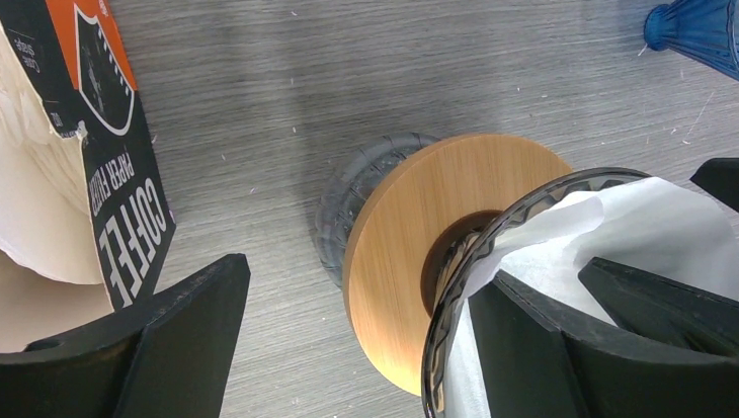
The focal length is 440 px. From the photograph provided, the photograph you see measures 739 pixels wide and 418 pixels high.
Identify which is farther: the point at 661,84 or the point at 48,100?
the point at 661,84

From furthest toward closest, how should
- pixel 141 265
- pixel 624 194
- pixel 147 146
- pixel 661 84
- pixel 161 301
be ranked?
1. pixel 661 84
2. pixel 147 146
3. pixel 141 265
4. pixel 624 194
5. pixel 161 301

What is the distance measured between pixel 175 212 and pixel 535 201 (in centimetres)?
19.9

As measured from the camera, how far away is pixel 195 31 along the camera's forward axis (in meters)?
0.23

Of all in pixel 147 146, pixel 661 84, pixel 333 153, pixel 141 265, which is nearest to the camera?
pixel 141 265

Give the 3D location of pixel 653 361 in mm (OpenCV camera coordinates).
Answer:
(38, 20, 58)

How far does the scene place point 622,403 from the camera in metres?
0.06

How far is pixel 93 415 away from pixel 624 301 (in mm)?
153

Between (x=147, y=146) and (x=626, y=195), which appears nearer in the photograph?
(x=626, y=195)

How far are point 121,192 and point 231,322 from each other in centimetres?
7.2

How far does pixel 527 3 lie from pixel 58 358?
307 millimetres

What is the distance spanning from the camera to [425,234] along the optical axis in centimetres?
17.5

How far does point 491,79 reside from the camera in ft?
0.94

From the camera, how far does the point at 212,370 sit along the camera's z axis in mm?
115

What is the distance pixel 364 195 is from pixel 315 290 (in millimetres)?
85

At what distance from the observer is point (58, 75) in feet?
0.42

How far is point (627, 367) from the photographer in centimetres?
6.1

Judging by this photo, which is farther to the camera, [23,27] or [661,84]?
[661,84]

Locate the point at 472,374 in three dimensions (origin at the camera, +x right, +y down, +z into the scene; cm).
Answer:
(3.3, 5.4, 14.2)

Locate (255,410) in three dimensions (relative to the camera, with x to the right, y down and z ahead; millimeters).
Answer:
(-76, 134, 286)

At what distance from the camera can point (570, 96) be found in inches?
12.13

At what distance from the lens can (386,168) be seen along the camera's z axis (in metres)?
0.23

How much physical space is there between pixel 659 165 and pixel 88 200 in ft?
1.27
